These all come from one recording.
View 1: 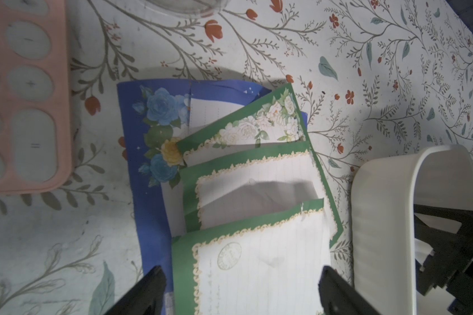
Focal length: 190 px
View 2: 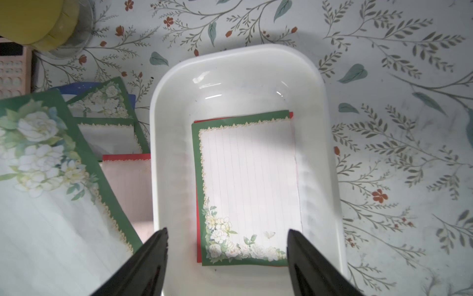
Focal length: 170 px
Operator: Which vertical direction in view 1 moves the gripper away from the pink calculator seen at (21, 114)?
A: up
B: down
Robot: B: down
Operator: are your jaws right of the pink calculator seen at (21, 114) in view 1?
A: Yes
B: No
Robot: A: Yes
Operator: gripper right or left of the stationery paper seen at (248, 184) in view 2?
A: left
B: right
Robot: A: left
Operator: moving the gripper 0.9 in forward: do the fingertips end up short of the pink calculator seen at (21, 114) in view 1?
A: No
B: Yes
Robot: B: Yes
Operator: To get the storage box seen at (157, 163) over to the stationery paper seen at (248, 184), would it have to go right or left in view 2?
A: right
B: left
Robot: A: right
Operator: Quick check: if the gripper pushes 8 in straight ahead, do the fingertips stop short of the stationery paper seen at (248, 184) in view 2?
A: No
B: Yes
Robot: A: No
